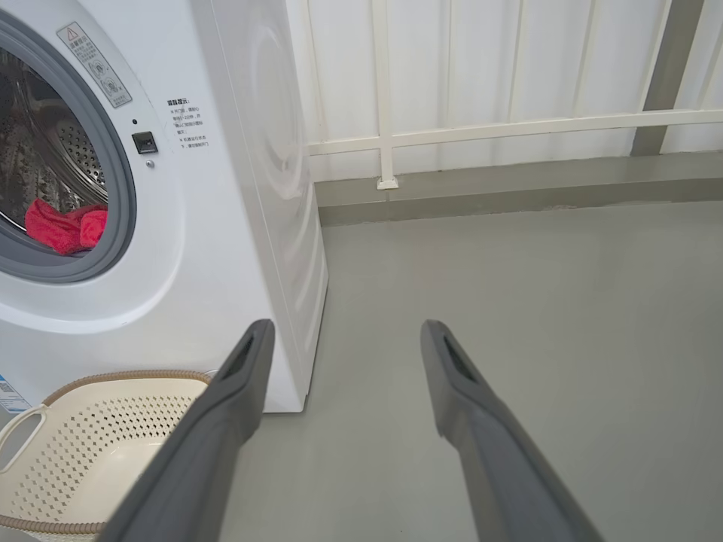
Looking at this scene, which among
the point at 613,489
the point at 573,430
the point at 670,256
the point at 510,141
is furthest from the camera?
the point at 510,141

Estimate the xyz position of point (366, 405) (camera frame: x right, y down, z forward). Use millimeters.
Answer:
(7, 217, 598)

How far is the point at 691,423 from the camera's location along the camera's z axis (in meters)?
0.522

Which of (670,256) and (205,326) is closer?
(205,326)

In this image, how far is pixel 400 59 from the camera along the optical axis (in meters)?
1.027

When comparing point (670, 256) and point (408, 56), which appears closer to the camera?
point (670, 256)

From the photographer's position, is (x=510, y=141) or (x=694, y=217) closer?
(x=694, y=217)

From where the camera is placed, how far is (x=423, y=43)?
100.8 cm

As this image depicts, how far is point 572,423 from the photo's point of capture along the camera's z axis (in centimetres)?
54.1

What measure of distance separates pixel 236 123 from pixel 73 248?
333 millimetres

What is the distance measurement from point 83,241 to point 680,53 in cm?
148.6

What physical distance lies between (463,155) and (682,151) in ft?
2.184

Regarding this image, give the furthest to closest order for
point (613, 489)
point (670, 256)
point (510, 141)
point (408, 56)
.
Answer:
point (510, 141) > point (408, 56) > point (670, 256) > point (613, 489)

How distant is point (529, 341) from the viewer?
0.681 meters

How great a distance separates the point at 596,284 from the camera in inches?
31.10

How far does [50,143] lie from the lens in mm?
610

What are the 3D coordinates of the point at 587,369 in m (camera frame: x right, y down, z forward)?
(0.364, 0.159, 0.619)

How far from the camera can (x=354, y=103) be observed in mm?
1084

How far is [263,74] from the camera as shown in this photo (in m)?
0.464

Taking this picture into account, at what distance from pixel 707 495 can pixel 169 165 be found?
0.721 meters

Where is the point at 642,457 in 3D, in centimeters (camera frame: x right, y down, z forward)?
(36.1, 24.0, 49.1)

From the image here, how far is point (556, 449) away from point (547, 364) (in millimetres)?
154

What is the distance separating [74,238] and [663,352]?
932 millimetres
